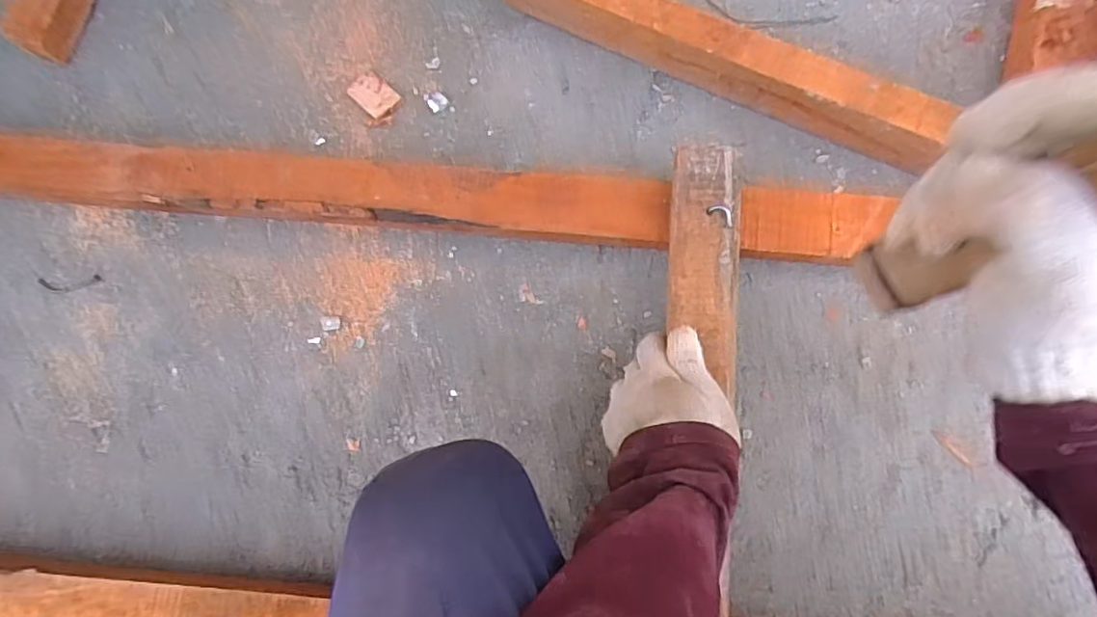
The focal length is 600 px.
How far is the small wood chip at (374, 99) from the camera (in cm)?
62.7
